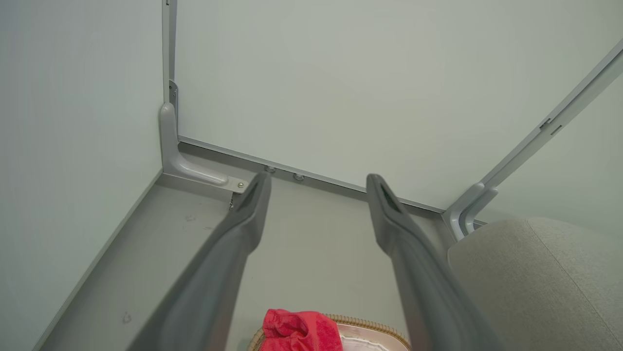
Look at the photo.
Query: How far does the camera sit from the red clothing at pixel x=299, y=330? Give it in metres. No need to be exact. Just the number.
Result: 0.32
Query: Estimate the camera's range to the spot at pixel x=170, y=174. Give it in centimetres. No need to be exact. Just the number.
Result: 56
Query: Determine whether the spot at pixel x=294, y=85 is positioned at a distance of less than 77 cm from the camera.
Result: Yes.
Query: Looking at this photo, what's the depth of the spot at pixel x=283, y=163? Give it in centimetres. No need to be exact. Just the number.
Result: 72
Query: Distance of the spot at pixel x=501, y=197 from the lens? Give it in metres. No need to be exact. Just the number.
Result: 0.82
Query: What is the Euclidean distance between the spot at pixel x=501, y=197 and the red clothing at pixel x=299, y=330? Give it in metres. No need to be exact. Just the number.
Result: 0.86
